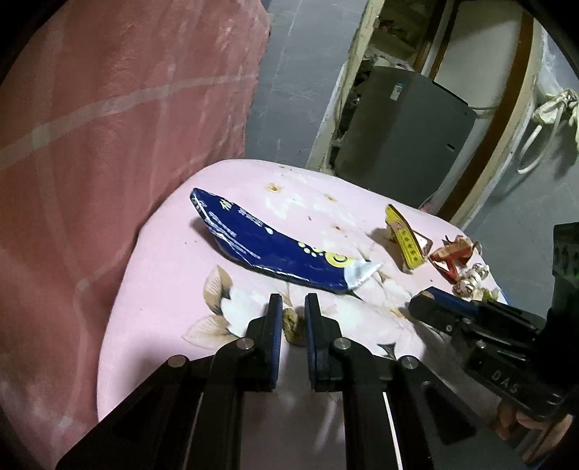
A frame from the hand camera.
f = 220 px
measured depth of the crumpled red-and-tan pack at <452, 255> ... 20.6 centimetres
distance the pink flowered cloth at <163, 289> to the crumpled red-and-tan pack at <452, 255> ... 28.0 centimetres
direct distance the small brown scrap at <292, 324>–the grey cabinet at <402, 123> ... 105.8 centimetres
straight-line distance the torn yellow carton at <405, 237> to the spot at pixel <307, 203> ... 10.3 centimetres
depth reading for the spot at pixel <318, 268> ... 15.3 centimetres
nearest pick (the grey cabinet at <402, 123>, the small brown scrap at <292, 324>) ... the small brown scrap
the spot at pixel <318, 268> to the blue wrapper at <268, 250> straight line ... 3.7 centimetres
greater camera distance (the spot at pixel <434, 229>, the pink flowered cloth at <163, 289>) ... the spot at pixel <434, 229>
